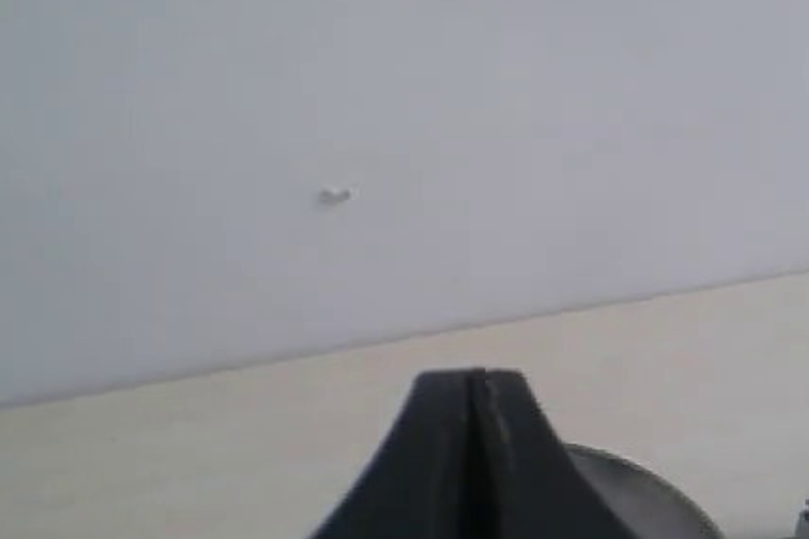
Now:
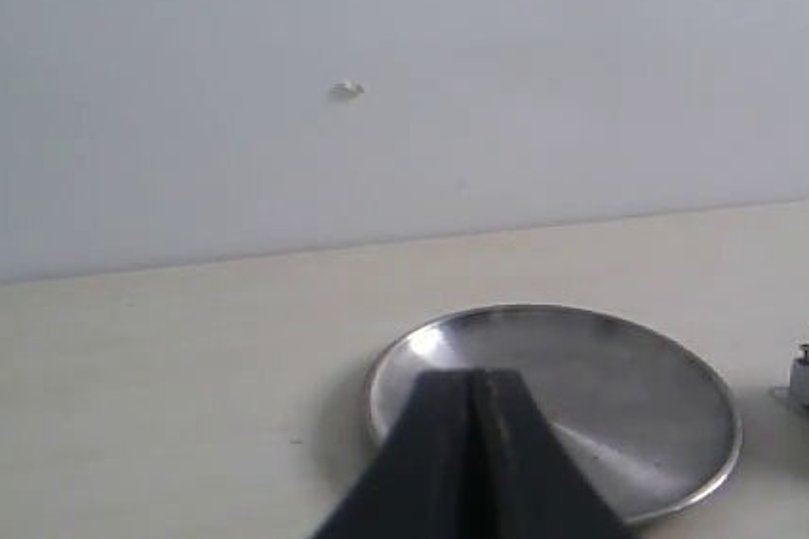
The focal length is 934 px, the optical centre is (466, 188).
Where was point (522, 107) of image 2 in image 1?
[514, 203]
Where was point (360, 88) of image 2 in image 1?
[347, 193]
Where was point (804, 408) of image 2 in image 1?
out of view
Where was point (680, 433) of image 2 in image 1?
out of view
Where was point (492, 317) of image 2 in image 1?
hidden
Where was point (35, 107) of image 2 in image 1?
[5, 237]
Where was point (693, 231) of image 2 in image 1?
[689, 318]
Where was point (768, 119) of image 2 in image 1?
[764, 198]
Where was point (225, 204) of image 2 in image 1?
[208, 317]
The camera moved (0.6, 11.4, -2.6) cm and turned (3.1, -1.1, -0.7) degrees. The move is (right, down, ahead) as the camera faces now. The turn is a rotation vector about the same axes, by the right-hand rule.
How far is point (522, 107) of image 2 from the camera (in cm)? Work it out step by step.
Same point in image 1: (514, 203)
Lens distortion: small
Without the rotation = (514, 203) rotated by (-3.1, 1.1, 0.7) degrees = (532, 254)
Shift in y = 254 - 107 = 147 px
Pixels from centre = 254 - 188 = 66 px
Depth = (focal length * move down - pixels from centre * move ahead) / shift = (934 * 11.4 - 66 * (-2.6)) / 147 = (10647.6 - (-171.6)) / 147 = 10819.2 / 147 = 73.6 cm
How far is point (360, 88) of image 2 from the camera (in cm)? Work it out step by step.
Same point in image 1: (347, 193)
Lens distortion: small
Without the rotation = (347, 193) rotated by (-3.1, 1.1, 0.7) degrees = (365, 242)
Shift in y = 242 - 88 = 154 px
Pixels from centre = 242 - 188 = 54 px
Depth = (focal length * move down - pixels from centre * move ahead) / shift = (934 * 11.4 - 54 * (-2.6)) / 154 = (10647.6 - (-140.4)) / 154 = 10788 / 154 = 70.1 cm
